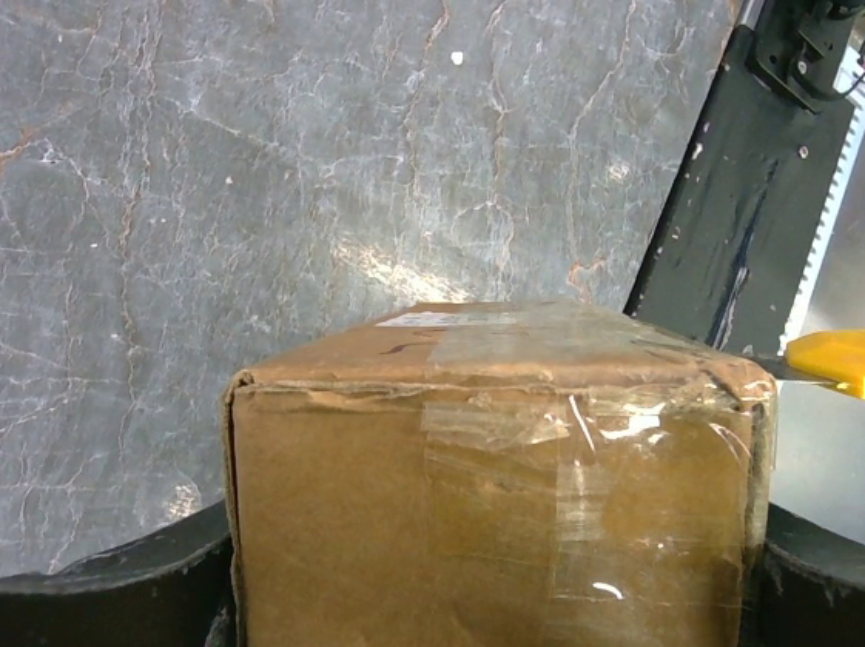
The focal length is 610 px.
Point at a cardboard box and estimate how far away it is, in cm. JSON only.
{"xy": [498, 507], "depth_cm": 7.7}
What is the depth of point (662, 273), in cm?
37.2
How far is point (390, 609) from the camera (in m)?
0.08
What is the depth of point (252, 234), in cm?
28.2
